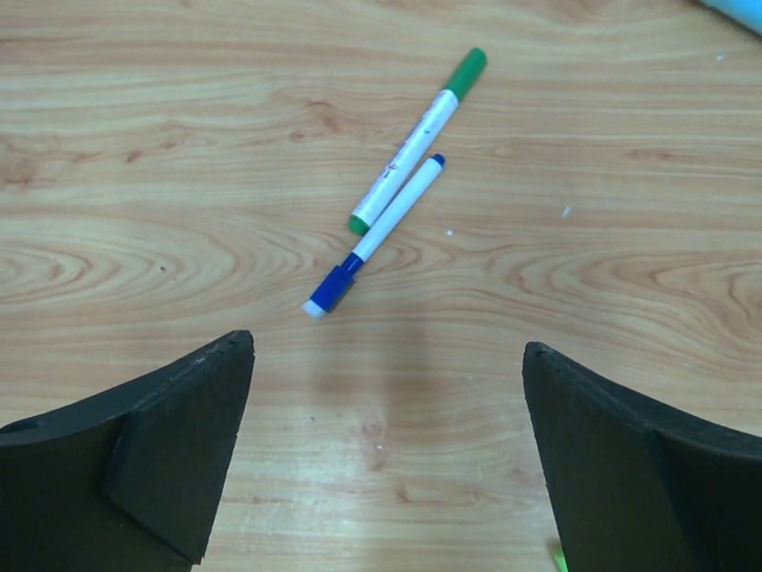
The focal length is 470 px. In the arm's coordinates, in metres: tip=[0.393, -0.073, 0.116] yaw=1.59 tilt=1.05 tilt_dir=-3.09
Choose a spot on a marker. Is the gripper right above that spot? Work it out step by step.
Marker: pixel (363, 217)
Spot straight below the gripper: (398, 358)
Offset right in the image ~ -0.020 m
Offset up in the image ~ 0.073 m
Image right, in the arm's axes = (cos(yaw), sin(yaw)) = (cos(1.59), sin(1.59)) = (-0.019, 1.000)
Image up, in the arm's axes = (-sin(yaw), cos(yaw)) = (-1.000, -0.019)
Move = offset right * image right + offset up * image up = -0.020 * (-0.019, 1.000) + 0.073 * (-1.000, -0.019) = (-0.073, -0.021) m
Target = tip + move = (0.393, -0.073) + (-0.073, -0.021) = (0.320, -0.094) m
Distance to move = sqrt((-0.073)**2 + (-0.021)**2) = 0.076 m
Lined up (within 0.02 m)? 0.076 >= 0.02, so no
